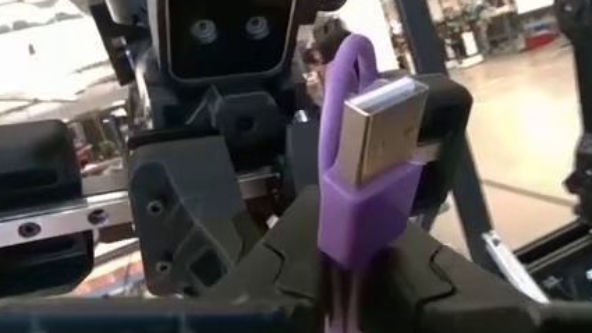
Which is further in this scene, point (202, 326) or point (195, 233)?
point (195, 233)

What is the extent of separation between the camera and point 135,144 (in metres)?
0.14

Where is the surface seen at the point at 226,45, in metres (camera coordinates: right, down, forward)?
(-0.025, -0.043, 0.159)

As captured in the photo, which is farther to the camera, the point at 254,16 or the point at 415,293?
the point at 254,16

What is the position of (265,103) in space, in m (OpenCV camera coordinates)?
(-0.011, -0.023, 0.167)

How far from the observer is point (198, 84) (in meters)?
0.17

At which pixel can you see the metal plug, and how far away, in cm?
(379,134), 6.8 cm

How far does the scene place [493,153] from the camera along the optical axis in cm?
427.3

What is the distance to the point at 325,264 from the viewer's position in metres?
0.08

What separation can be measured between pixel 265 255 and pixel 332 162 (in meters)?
0.02

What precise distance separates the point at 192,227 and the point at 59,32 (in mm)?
5550

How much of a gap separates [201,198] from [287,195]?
0.113ft

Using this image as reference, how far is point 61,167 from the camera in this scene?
14.1 cm

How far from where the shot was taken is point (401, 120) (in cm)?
7.0

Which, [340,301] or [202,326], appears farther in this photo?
[340,301]

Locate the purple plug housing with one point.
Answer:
[340, 211]

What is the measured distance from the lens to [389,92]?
0.07 metres

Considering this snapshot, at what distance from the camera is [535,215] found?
9.720 ft

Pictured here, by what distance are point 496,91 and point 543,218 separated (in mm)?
2703
